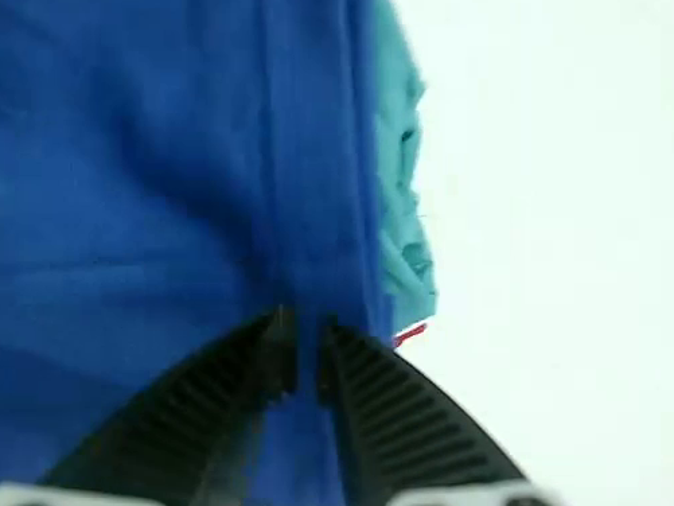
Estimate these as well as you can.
> Find the depth of the spot at pixel 506,339. (in centimeters) Return JSON.
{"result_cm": 23.8}
> Please report the distance between the lens and the spot at pixel 213,365. (in centimeters) Return JSON.
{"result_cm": 11.3}
> Depth to the spot at pixel 110,353, please. (in centimeters) Return JSON.
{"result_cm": 17.1}
> Is the spot at pixel 456,248 more remote from the camera than the spot at pixel 201,111? Return JSON.
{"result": true}
> Estimate the distance between the camera and the spot at pixel 628,273. (in centimeters) Return JSON.
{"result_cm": 24.6}
